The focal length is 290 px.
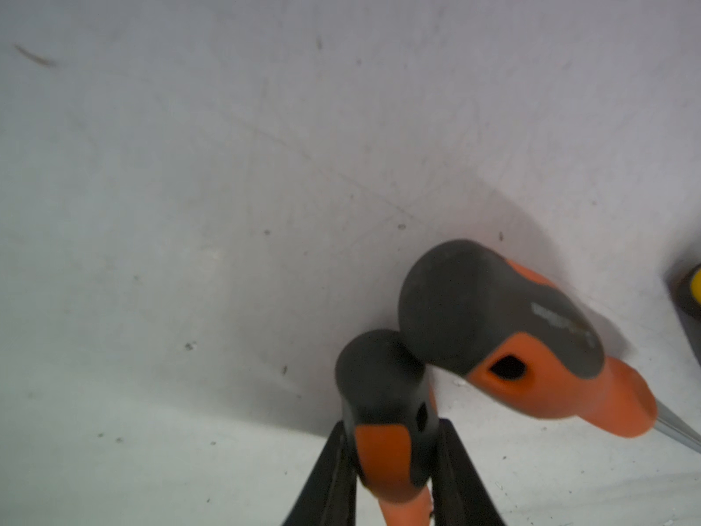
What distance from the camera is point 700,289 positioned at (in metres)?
0.075

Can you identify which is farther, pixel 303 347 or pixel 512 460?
pixel 512 460

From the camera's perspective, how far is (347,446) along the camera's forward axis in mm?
79

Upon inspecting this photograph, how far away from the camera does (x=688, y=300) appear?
77mm

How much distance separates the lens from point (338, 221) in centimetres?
6.9

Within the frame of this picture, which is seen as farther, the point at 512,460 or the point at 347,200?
the point at 512,460

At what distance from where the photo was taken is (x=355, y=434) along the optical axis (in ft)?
0.225

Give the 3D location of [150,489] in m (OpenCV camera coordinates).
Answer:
(-0.061, 0.066, 0.100)

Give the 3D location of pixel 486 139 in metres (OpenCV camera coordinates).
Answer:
(0.031, -0.026, 0.063)

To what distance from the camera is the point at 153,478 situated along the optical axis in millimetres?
98

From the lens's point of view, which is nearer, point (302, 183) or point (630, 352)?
point (302, 183)

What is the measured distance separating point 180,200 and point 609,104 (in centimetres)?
9.6

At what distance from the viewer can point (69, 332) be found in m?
0.075

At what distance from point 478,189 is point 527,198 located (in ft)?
0.044

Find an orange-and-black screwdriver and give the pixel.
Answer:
(384,387)

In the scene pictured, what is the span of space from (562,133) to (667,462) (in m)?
0.180

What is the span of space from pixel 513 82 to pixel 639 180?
0.045 meters

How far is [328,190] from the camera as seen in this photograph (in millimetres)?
66
